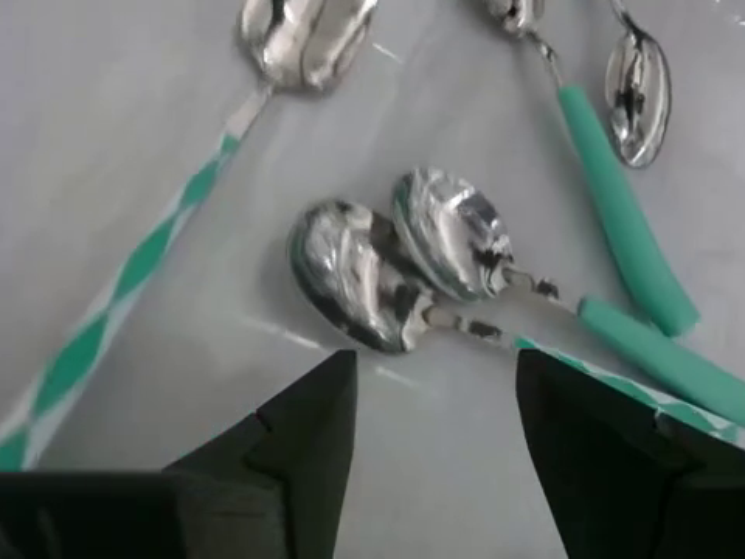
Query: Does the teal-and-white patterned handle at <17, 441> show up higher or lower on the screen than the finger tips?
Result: Lower
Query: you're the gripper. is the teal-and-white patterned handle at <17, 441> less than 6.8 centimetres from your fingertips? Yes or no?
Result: No
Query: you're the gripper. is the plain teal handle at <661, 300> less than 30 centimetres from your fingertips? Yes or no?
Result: Yes
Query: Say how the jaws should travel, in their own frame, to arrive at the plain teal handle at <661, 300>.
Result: Right: 9.8 centimetres, down: 2.1 centimetres and forward: 8.7 centimetres
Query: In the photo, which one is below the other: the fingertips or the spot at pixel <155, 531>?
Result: The spot at pixel <155, 531>
